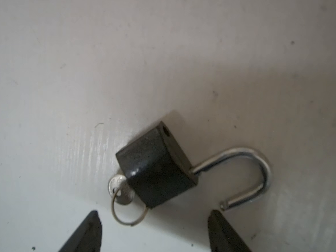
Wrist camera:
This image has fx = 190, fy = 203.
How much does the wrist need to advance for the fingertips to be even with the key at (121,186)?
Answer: 1.9 centimetres
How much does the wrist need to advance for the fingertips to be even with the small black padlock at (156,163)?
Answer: 0.6 centimetres
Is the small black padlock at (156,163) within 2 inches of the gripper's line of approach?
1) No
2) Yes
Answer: 2
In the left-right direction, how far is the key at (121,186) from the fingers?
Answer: left by 1.8 centimetres
